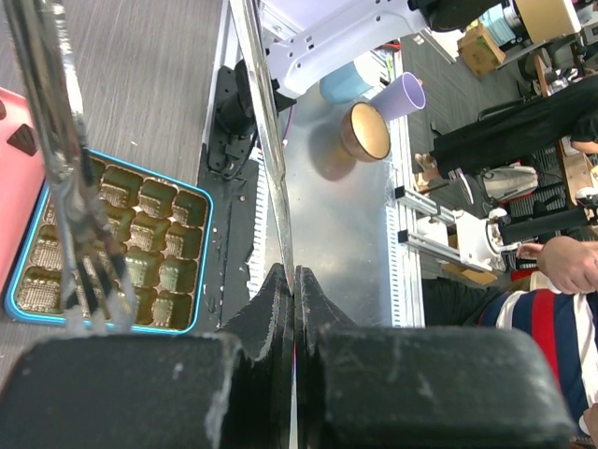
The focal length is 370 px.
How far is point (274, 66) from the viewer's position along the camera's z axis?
1.566 ft

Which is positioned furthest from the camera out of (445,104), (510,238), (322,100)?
(445,104)

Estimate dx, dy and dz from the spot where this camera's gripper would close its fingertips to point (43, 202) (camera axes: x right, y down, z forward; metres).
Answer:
(-0.249, -0.042, 0.208)

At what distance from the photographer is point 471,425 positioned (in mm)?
29

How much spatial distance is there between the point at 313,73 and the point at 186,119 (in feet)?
0.691

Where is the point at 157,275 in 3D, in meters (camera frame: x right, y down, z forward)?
(-0.179, 0.061, 0.459)

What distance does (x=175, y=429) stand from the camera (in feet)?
0.095

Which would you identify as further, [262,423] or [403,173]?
[403,173]

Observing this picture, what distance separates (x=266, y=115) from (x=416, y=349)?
2.91 inches

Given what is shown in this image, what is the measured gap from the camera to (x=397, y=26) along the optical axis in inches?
16.25

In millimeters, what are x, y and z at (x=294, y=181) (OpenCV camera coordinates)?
(-9, -84, 677)

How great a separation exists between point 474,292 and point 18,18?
1.230m

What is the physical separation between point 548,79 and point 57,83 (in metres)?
3.328

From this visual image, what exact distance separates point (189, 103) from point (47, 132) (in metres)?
0.513

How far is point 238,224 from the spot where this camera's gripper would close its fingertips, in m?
0.431

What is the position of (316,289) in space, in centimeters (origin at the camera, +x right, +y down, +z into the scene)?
(0.5, 1.9, 11.2)

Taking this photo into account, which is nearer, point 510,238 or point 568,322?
point 568,322

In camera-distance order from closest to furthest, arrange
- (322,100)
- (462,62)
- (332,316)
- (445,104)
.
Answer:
(332,316) → (322,100) → (445,104) → (462,62)

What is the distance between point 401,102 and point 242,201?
1.448ft

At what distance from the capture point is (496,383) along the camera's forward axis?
1.24 inches

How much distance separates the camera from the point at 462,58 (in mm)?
3941

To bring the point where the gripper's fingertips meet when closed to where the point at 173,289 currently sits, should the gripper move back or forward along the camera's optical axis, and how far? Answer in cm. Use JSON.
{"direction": "forward", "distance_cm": 32.3}

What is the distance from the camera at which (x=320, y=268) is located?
0.666 metres

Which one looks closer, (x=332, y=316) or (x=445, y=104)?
(x=332, y=316)

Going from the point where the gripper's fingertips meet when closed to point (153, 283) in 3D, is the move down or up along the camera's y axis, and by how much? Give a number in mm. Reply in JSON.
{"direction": "down", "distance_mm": 53}

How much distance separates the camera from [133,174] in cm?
43.3

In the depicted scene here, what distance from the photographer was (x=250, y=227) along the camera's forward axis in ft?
1.914
